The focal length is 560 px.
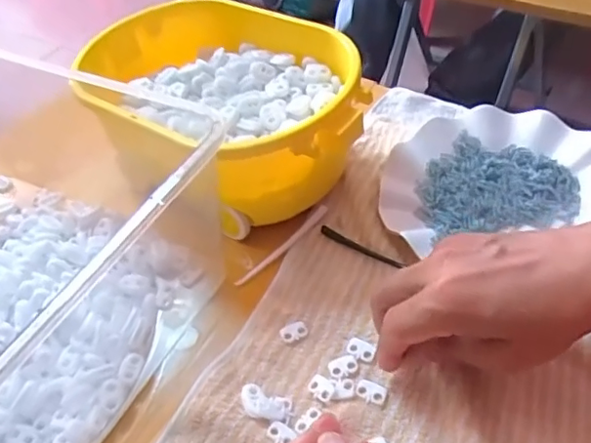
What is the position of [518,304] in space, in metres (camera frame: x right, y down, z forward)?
(0.113, 0.042, 0.282)

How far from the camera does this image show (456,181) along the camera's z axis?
0.443 meters

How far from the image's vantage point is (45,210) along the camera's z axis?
45.9 centimetres

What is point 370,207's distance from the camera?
43.3 centimetres

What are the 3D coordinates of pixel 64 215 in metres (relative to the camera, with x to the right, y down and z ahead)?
(-0.189, -0.005, 0.458)

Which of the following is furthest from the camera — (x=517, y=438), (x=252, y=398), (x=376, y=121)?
(x=376, y=121)

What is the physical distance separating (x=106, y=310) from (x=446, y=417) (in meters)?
0.237

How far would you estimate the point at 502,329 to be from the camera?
28.4 cm

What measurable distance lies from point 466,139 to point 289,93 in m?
0.153

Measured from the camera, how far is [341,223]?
0.441m

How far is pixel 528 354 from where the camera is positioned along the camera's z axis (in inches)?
11.48

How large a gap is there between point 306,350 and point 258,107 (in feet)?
0.645

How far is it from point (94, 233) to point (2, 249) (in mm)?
78

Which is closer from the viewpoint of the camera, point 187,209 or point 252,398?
point 252,398

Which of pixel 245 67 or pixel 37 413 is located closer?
pixel 37 413

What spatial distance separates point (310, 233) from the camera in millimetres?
440

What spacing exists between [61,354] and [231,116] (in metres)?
0.216

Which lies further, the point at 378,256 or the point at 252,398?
the point at 378,256

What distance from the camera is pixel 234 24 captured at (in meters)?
0.500

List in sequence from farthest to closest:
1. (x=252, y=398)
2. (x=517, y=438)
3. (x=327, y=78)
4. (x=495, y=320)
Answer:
(x=327, y=78) → (x=252, y=398) → (x=517, y=438) → (x=495, y=320)

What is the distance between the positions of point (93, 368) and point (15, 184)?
0.731ft

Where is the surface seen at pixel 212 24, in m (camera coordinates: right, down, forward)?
(-0.075, -0.179, 0.506)

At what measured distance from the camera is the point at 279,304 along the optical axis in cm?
40.0
